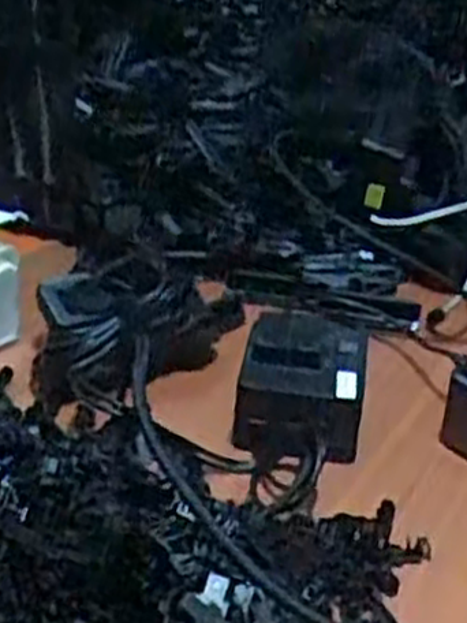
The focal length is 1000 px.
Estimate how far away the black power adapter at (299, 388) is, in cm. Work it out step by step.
Edges: (308, 313), (291, 456)
Real size ≈ 8.4 cm
Size in pixels = √((308 - 291)² + (456 - 313)²) = 144 px
Depth = focal length × real size / size in pixels = 1000 × 8.4 / 144 = 58.3 cm
